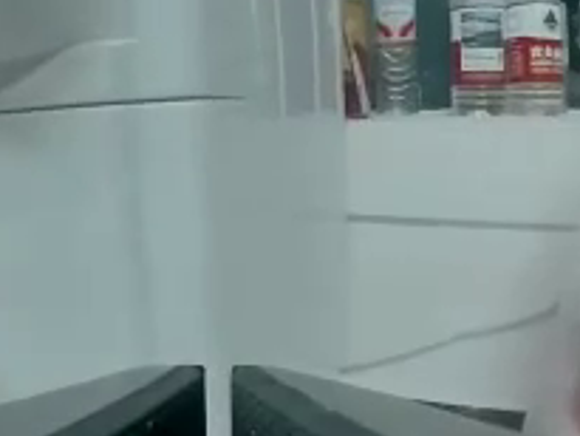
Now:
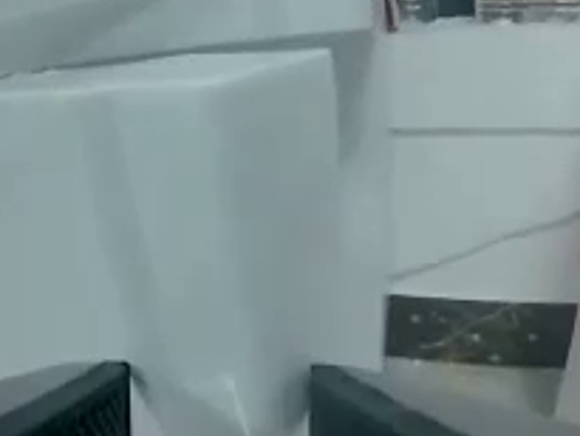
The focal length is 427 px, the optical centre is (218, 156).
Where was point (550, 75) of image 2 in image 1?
[513, 166]
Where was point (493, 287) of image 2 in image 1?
[452, 387]
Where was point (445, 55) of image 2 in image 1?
[405, 143]
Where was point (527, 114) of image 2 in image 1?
[489, 206]
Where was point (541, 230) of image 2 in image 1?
[504, 330]
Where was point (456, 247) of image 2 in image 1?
[413, 342]
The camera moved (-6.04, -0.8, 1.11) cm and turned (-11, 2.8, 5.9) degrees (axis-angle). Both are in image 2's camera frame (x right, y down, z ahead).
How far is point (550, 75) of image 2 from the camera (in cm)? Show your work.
Match in image 1: (513, 166)
Lens distortion: too large to triangulate
Depth by eye ≈ 32.7 cm
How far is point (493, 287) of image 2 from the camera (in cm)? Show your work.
Match in image 1: (452, 387)
Lens distortion: too large to triangulate
Depth by eye ≈ 39.7 cm
